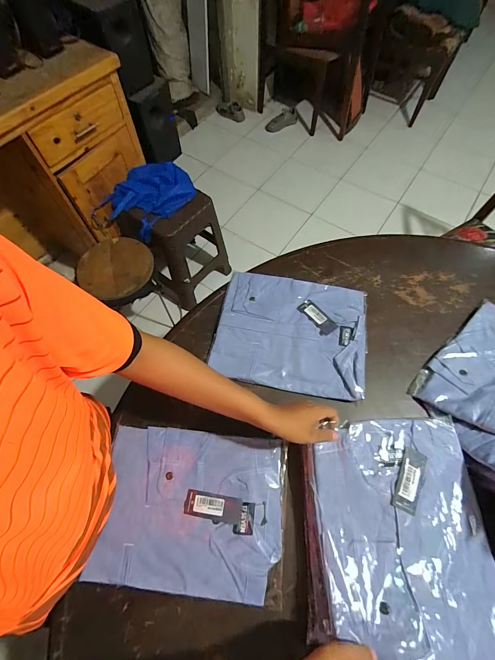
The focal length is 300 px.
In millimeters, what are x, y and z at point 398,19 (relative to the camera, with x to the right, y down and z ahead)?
(856, -1762, 1686)

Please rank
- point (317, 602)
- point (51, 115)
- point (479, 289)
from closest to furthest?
1. point (317, 602)
2. point (479, 289)
3. point (51, 115)

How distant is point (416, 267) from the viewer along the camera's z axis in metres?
0.746

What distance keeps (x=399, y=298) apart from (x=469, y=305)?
158 mm

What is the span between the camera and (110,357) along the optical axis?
0.367 meters

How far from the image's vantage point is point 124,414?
630mm

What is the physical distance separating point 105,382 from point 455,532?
111.4cm

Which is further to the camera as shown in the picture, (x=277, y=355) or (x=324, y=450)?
(x=277, y=355)

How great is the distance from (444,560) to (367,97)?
8.746ft

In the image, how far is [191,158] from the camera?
78.72 inches

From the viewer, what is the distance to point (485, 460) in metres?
0.486

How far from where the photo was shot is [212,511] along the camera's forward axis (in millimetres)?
512

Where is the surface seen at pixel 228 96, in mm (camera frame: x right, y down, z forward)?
(-145, -1740, 2210)

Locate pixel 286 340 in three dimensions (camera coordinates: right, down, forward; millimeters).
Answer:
(86, 24, 653)

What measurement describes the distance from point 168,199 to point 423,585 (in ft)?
4.215

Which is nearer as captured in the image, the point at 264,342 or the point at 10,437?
the point at 10,437

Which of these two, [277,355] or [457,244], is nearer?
[277,355]

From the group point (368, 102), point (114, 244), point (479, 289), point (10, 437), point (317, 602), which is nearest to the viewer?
point (10, 437)

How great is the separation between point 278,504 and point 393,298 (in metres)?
0.522

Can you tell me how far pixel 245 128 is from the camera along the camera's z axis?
2.128m

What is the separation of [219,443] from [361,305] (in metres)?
0.436

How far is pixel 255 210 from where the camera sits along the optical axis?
1902mm

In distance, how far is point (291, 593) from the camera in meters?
0.475
